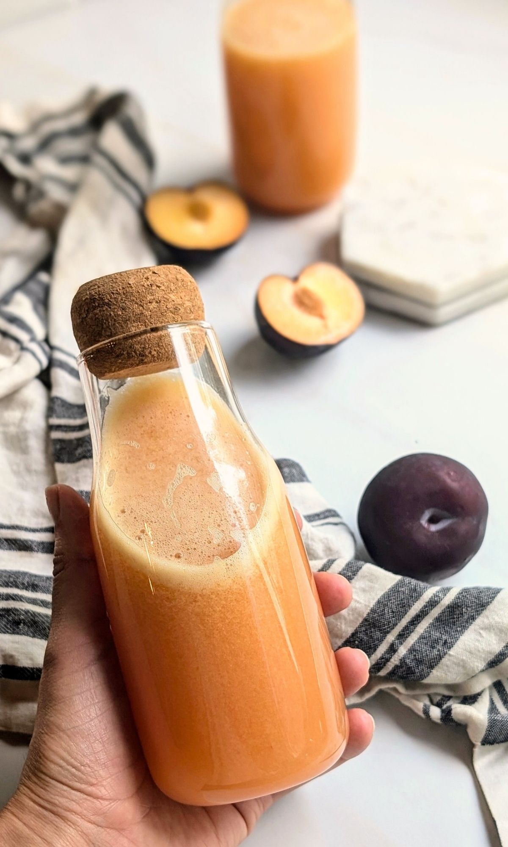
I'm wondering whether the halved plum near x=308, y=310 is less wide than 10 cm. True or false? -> true
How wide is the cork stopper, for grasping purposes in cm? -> 4.4 cm
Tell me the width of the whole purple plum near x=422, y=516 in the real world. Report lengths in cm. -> 5.2 cm
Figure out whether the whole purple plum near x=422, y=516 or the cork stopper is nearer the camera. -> the cork stopper
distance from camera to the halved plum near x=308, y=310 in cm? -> 60.9 cm
